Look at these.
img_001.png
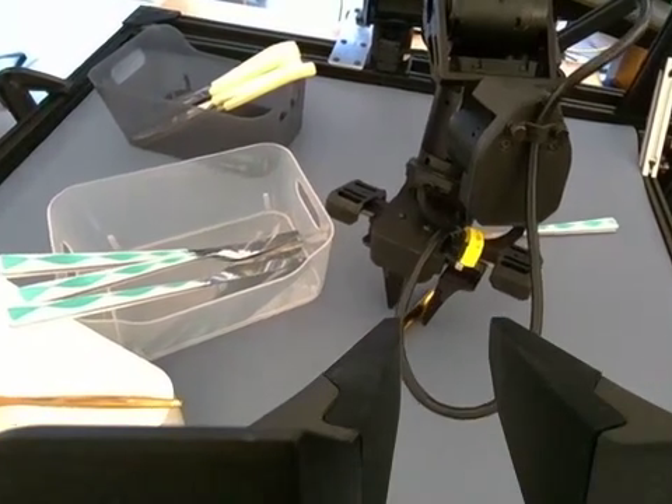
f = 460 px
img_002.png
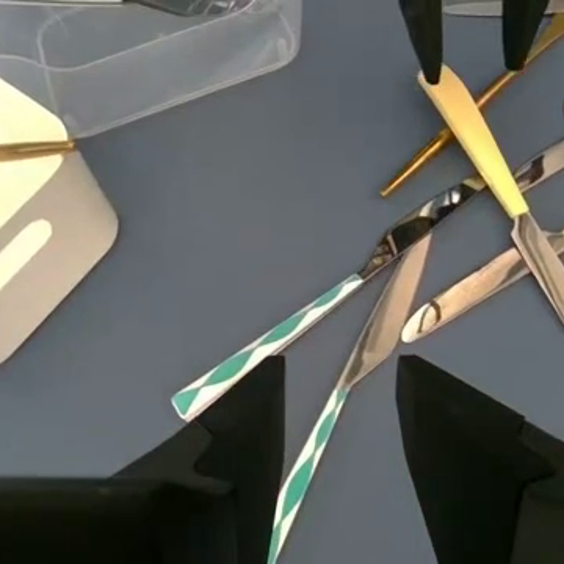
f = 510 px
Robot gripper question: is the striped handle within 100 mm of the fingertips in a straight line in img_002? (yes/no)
No.

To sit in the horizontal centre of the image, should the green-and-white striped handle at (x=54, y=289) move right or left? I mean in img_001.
Right.

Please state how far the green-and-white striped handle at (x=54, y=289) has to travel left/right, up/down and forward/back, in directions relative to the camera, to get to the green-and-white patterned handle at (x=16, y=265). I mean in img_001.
Left by 28 mm, up by 15 mm and forward by 3 mm.

